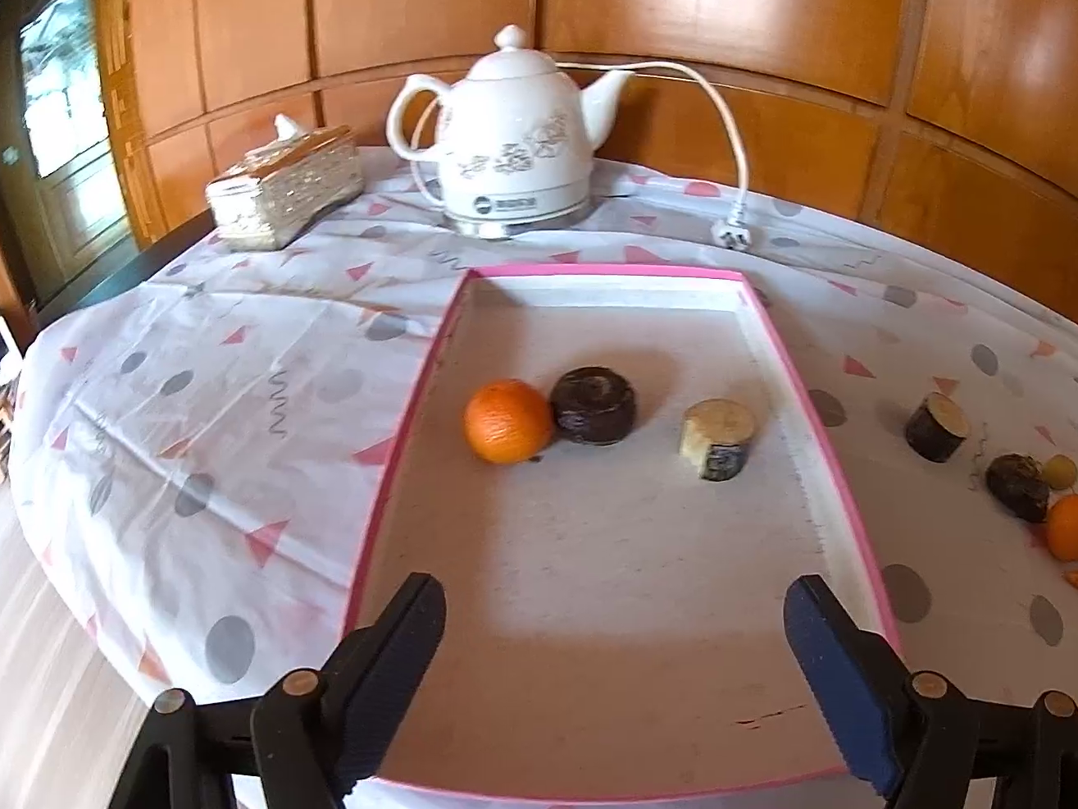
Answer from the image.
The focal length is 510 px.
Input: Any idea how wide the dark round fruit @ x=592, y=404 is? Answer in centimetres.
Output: 3.9
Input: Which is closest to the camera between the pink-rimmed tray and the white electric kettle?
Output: pink-rimmed tray
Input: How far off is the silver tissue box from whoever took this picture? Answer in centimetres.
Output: 38.4
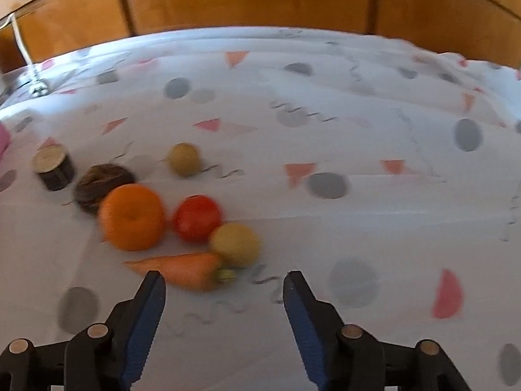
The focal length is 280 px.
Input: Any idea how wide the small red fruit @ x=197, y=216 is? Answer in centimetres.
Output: 2.5
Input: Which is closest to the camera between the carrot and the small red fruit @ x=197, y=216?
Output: carrot
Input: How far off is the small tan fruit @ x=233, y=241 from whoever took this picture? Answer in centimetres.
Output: 14.8
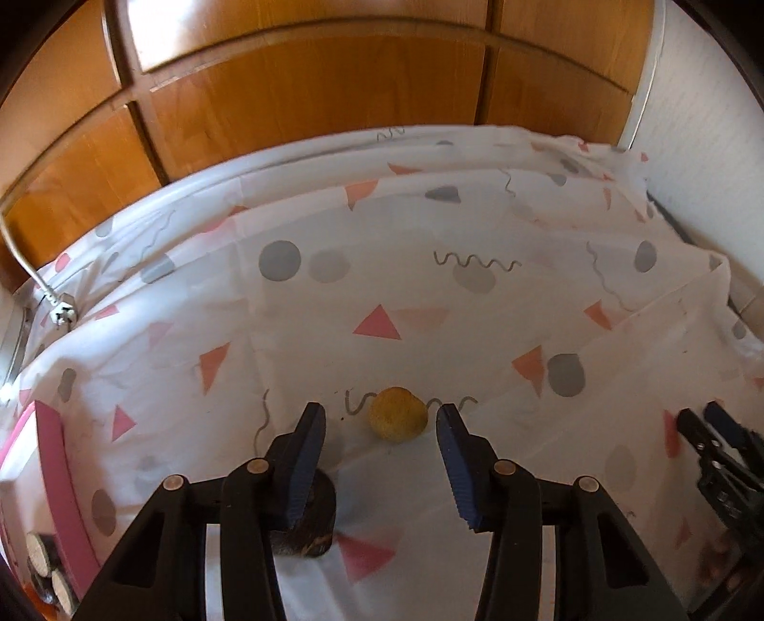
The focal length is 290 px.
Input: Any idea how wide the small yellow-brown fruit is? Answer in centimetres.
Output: 2.6
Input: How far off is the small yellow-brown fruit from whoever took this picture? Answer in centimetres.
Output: 12.4
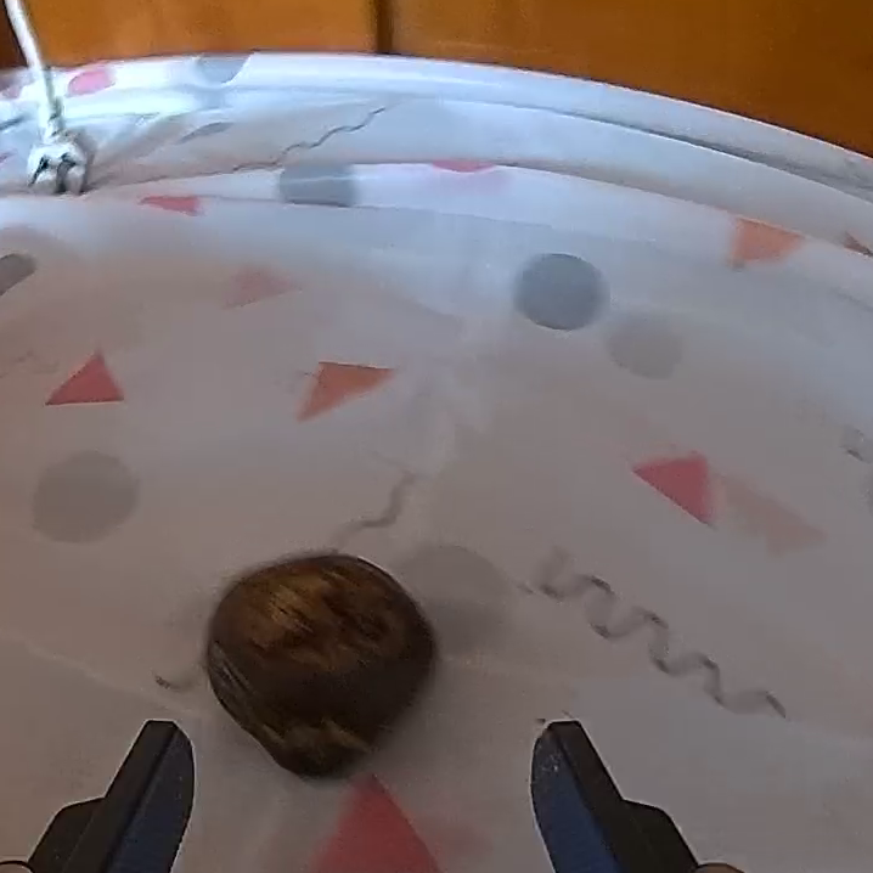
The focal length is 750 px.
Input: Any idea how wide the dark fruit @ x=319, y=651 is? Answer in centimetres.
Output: 4.4
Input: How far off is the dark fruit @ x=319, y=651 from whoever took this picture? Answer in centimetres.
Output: 14.3
